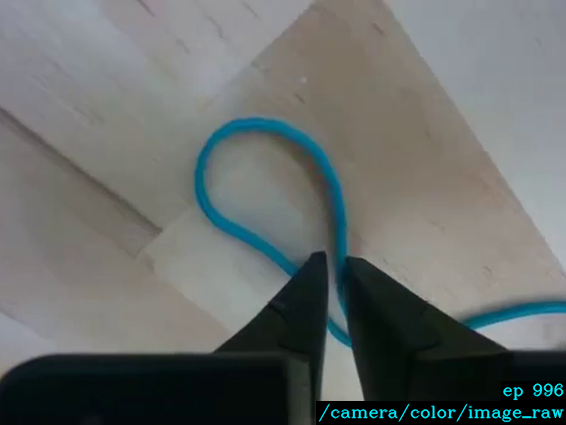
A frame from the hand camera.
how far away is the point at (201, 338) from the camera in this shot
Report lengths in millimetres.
The point at (201, 338) sits about 106 millimetres away.
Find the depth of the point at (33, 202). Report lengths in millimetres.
Around 86 millimetres.
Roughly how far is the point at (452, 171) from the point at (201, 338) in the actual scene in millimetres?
Estimated: 77 millimetres.
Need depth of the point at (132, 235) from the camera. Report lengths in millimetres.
It's roughly 89 millimetres from the lens.
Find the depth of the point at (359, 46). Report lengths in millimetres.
Its depth is about 66 millimetres.
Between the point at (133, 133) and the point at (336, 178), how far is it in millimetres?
Roughly 41 millimetres.
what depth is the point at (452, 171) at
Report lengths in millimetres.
77 millimetres, roughly.
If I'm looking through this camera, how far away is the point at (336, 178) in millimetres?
Depth: 80 millimetres.
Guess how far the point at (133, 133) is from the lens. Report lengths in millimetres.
77 millimetres.
